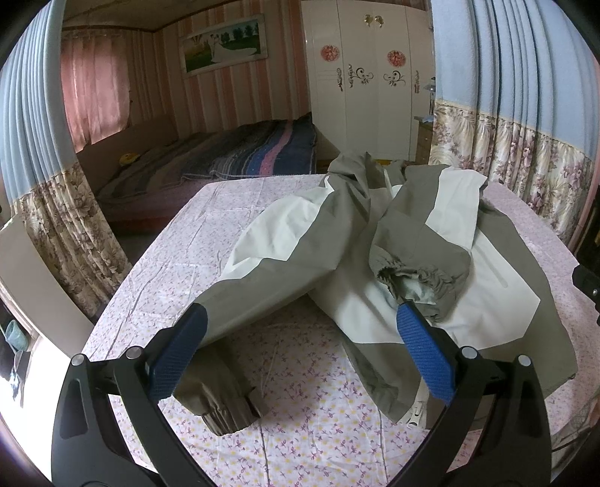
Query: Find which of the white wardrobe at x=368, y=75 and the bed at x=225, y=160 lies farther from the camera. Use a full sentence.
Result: Looking at the white wardrobe at x=368, y=75 and the bed at x=225, y=160, the one further back is the white wardrobe.
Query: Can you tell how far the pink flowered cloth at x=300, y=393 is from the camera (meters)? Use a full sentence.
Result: From where the picture was taken, the pink flowered cloth at x=300, y=393 is about 0.200 m away.
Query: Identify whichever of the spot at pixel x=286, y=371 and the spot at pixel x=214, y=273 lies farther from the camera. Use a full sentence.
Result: From the camera's viewpoint, the farther of the spot at pixel x=286, y=371 and the spot at pixel x=214, y=273 is the spot at pixel x=214, y=273.
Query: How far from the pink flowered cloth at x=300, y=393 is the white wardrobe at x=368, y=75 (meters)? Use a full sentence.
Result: The straight-line distance between the white wardrobe at x=368, y=75 and the pink flowered cloth at x=300, y=393 is 2.817 m.
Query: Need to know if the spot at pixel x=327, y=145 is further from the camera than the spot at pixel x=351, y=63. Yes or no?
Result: Yes.
